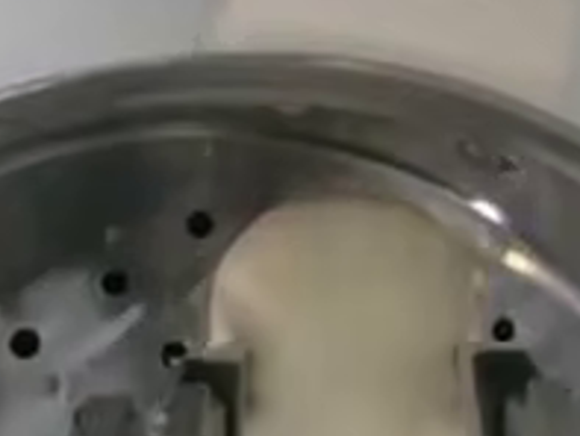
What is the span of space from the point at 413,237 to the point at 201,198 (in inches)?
2.14

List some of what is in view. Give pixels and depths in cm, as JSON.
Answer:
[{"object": "steamed baozi", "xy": [337, 322], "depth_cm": 24.1}]

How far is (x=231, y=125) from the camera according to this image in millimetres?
247

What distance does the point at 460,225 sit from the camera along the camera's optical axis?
0.246 m

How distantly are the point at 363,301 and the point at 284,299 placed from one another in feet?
0.064

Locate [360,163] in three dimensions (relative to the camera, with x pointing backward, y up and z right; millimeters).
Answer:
(-245, 14, 18)

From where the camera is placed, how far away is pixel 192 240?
248mm

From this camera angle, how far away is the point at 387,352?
0.240 metres

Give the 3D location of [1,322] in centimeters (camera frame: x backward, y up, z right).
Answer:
(-23.0, -2.4, -6.7)

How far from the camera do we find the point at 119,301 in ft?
0.779

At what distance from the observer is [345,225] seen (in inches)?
9.62

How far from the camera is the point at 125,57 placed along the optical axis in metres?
0.384

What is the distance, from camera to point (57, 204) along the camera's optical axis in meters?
0.230
